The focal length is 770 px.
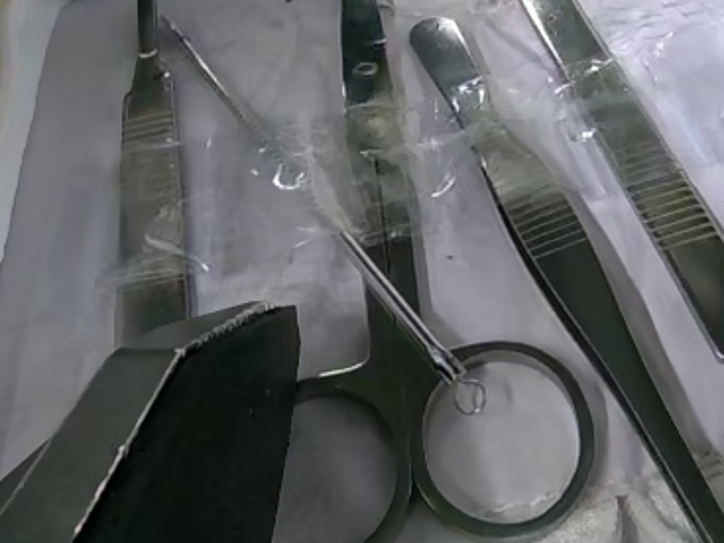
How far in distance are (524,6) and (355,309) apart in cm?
8.0

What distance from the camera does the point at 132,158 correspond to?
0.149 m

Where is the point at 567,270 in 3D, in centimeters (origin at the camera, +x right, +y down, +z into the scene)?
(3.0, 0.0, 11.1)

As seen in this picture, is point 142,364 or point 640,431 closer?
point 142,364

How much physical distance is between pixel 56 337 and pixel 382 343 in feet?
0.172

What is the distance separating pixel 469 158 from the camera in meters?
0.136

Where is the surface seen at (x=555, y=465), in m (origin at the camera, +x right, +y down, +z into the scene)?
(0.025, 0.025, 0.097)

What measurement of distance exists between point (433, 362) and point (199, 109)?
7.8 centimetres

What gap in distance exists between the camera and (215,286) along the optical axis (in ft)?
0.413

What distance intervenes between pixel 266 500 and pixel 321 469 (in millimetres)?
13

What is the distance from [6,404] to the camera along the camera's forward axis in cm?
11.9

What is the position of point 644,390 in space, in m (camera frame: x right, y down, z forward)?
(0.037, 0.016, 0.098)

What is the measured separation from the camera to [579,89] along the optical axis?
143mm

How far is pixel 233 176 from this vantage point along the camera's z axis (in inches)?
5.66

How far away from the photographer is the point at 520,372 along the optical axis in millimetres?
107

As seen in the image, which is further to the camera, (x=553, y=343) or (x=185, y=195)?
(x=185, y=195)

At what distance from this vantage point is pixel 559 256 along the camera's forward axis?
4.46 inches

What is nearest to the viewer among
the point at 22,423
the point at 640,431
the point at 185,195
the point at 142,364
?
the point at 142,364

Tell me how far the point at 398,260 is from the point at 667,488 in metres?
0.054

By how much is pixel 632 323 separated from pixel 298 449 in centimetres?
5.0

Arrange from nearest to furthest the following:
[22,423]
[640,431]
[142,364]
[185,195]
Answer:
1. [142,364]
2. [640,431]
3. [22,423]
4. [185,195]

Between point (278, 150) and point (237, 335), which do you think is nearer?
point (237, 335)

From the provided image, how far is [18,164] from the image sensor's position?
0.152 m
